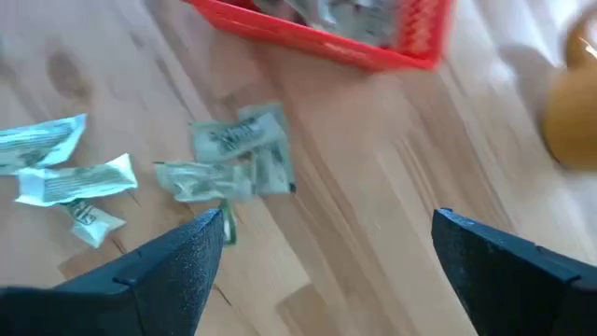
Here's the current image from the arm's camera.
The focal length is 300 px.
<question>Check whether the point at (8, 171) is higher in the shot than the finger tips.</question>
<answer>yes</answer>
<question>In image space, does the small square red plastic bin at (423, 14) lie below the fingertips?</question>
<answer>no</answer>
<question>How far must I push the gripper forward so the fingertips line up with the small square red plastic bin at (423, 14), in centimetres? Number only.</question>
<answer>11.8</answer>
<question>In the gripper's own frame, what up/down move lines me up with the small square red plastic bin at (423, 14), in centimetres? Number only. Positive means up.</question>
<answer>8.0</answer>
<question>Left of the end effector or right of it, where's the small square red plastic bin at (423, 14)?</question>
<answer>right</answer>
